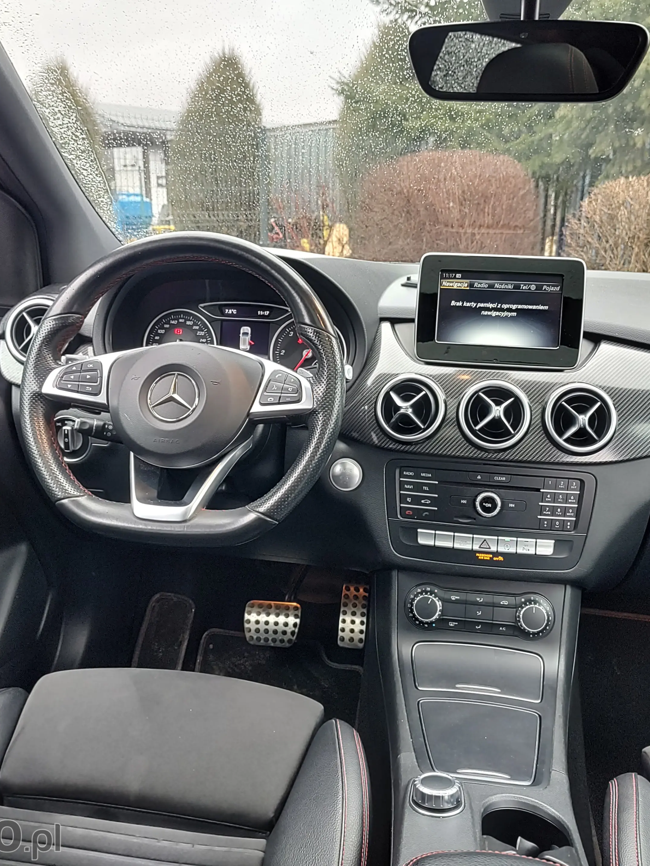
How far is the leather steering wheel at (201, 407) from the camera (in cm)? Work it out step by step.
Opposite edges: (19, 387), (344, 387)
Actual size ≈ 36.8 cm
Apparent size = 344 - 19 = 325 px
Focal length ≈ 770 px
Depth = focal length * actual size / apparent size = 770 * 36.8 / 325 = 87.2 cm
